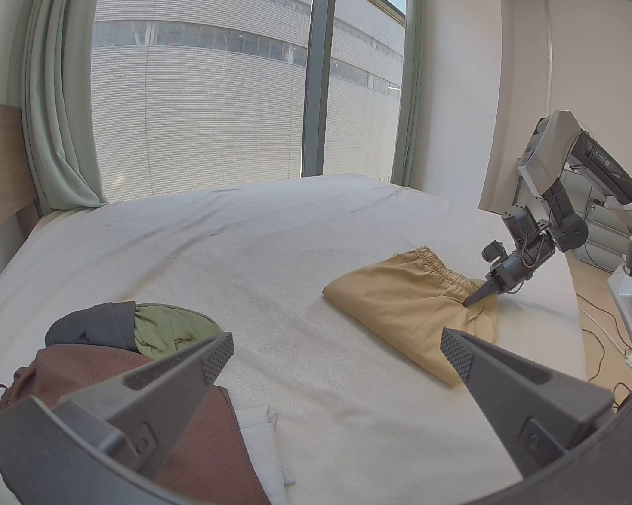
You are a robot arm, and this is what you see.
Along the viewing direction, how far away is the point at (230,27)? Tell me briefly. The point at (230,27) is at a depth of 820 millimetres.
distance from camera to the point at (423,212)? Tell me briefly. The camera is separated from the point at (423,212) by 866 millimetres.
Depth of the point at (281,144) from the viewer? Tell me briefly. The point at (281,144) has a depth from the camera of 1366 millimetres.
Depth reading at the point at (531,218)? Tell me briefly. The distance from the camera to the point at (531,218) is 288 millimetres.
is the point at (350,422) nearer to camera compared to the point at (306,126) yep
Give the 3D distance separating the point at (423,212) and the point at (531,218). Tell me briefly. Between the point at (423,212) and the point at (531,218), the distance is 594 millimetres.
Range to the point at (339,393)? Tell me briefly. From the viewpoint of this photo, the point at (339,393) is 250 millimetres away.
